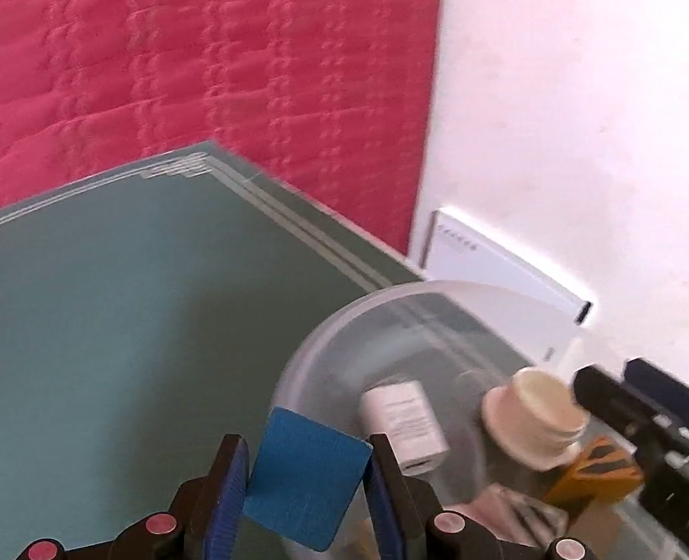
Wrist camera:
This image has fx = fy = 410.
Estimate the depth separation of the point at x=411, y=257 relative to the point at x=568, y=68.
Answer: By about 48.1 centimeters.
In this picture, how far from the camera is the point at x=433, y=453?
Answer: It's about 17.1 centimeters away.
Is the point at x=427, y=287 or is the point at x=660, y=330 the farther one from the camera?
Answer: The more distant is the point at x=660, y=330.
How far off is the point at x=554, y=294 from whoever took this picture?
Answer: Looks like 75.1 centimeters.
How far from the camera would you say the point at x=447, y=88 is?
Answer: I'd say 78.8 centimeters.
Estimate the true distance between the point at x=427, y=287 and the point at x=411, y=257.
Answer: Approximately 82.3 centimeters.
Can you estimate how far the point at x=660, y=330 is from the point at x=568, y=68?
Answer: Approximately 49.1 centimeters.
